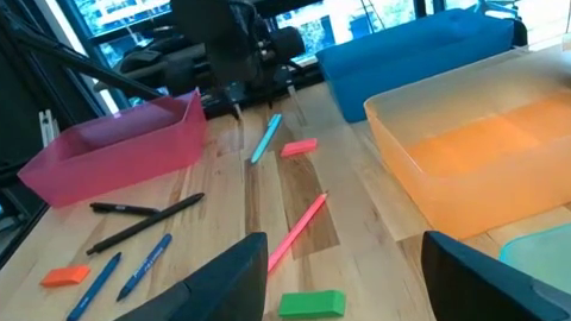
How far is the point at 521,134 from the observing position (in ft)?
1.285

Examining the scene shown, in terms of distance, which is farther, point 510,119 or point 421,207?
point 510,119

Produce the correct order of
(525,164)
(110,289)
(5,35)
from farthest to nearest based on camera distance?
(5,35) > (110,289) > (525,164)

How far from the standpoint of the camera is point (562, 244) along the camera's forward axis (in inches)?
7.56

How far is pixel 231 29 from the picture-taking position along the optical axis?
433 millimetres

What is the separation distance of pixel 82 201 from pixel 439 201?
522 mm

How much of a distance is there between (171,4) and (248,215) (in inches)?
9.17

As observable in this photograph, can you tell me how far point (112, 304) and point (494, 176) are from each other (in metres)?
0.347

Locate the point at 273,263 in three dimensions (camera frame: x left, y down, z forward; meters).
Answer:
(0.011, 0.091, 0.339)

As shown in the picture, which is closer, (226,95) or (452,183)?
(452,183)

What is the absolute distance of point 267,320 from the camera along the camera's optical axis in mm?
290

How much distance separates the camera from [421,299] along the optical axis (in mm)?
261

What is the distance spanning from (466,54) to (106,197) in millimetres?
546

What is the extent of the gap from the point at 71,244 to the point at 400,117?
426mm

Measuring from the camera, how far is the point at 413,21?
0.656 metres

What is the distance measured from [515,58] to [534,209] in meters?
0.214

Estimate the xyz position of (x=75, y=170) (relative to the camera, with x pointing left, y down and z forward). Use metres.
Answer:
(0.298, 0.015, 0.570)

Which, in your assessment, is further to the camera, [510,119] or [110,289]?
[510,119]

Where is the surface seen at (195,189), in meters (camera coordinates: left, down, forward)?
(0.117, 0.039, 0.515)

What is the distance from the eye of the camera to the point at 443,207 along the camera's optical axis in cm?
27.9

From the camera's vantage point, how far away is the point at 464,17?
2.011ft

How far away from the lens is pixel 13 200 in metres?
2.685

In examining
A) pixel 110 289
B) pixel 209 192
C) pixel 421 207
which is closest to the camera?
pixel 421 207
